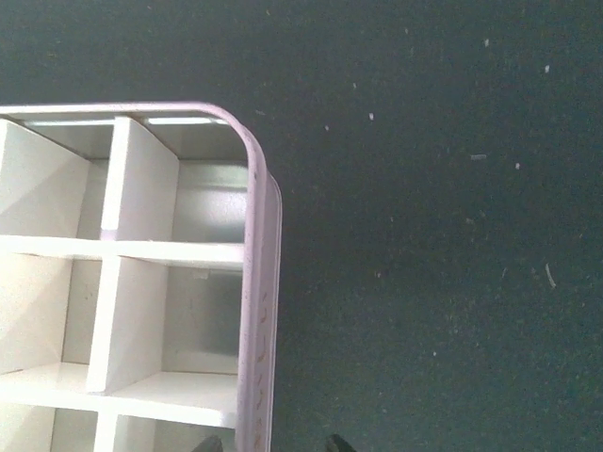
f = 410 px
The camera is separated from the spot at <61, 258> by 15.9 cm.
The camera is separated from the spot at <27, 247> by 12.3 cm.
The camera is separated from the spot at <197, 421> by 11.0 cm.
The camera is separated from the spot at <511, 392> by 15.4 cm.
